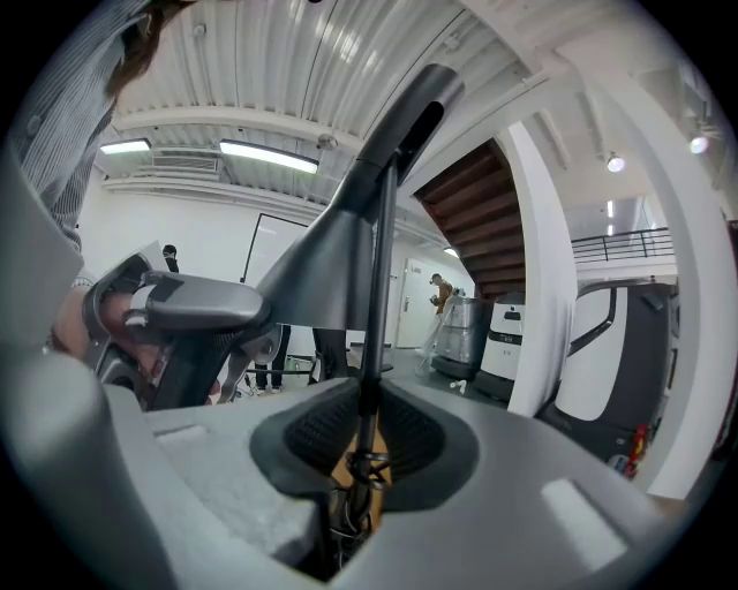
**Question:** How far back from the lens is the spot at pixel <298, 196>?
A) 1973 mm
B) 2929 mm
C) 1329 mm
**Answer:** B

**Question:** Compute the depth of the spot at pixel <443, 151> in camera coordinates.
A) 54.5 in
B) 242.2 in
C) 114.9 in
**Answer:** A

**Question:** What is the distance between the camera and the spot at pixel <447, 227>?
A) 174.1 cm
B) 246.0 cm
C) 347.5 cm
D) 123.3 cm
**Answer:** B

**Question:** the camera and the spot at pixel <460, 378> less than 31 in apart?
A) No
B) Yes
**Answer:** A

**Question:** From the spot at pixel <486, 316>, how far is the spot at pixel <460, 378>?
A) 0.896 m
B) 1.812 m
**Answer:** A

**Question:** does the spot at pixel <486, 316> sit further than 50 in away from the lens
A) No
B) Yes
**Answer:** B

